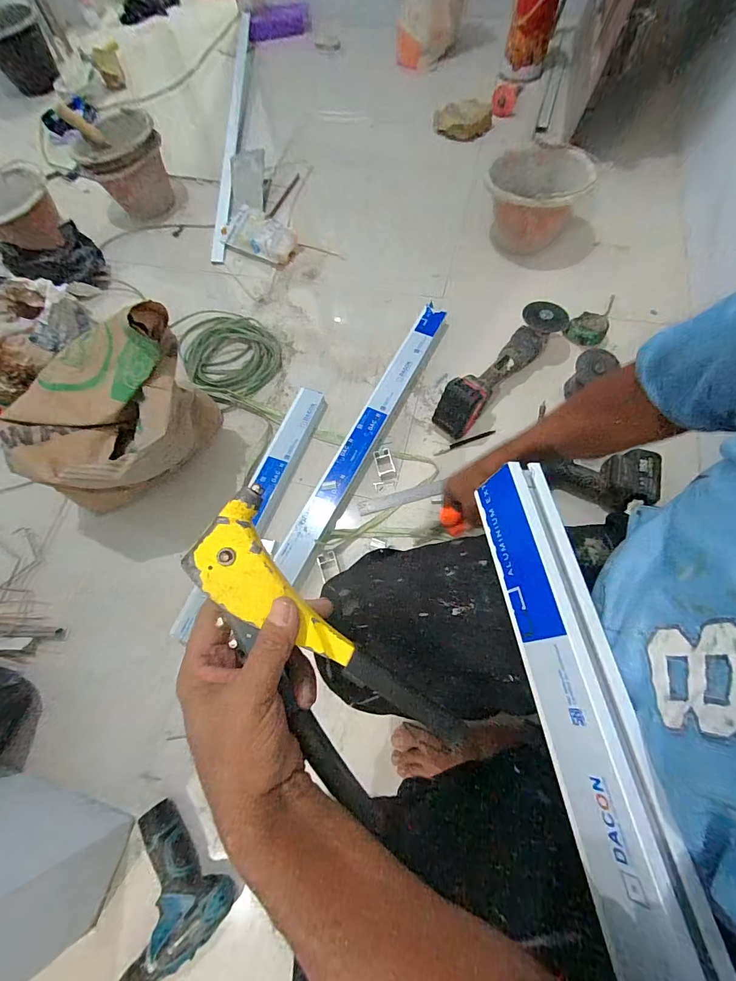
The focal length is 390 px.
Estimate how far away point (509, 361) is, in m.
0.83
